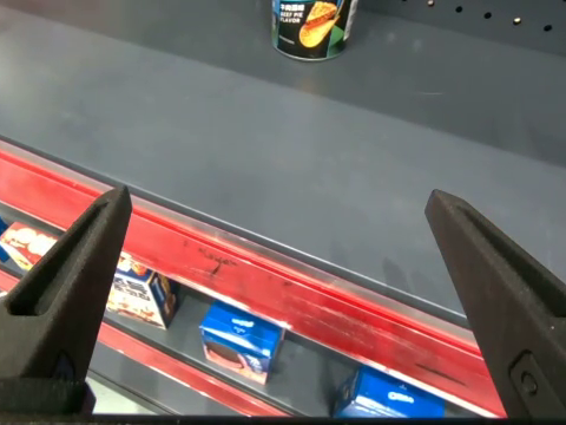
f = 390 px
Of pixel (243, 28) and pixel (176, 203), the shallower in depth is pixel (176, 203).
Of the pair pixel (210, 229) and pixel (288, 156), the one farther out is pixel (288, 156).
The image puts pixel (48, 142) at a depth of 0.259 metres.
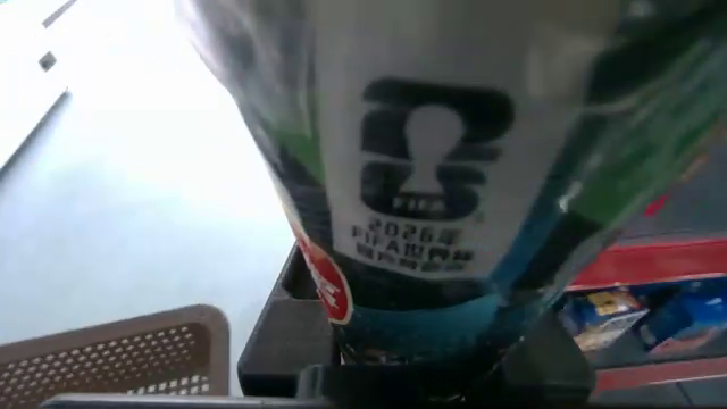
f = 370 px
The image puts pixel (648, 244) at a depth of 0.345 metres.
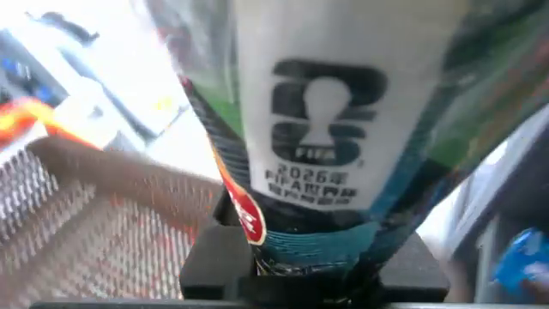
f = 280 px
The image puts pixel (117, 251) at a depth of 0.356 metres.
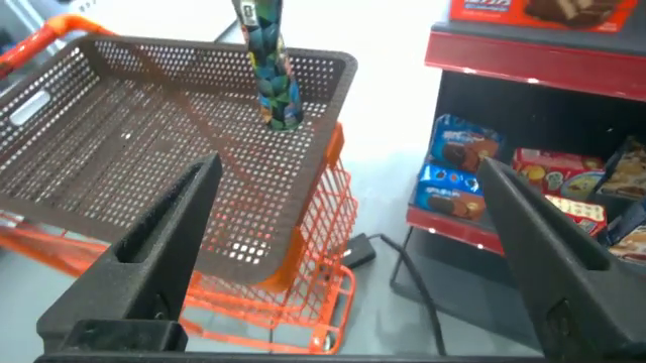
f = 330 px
The image puts pixel (542, 180) at a depth of 0.659 metres.
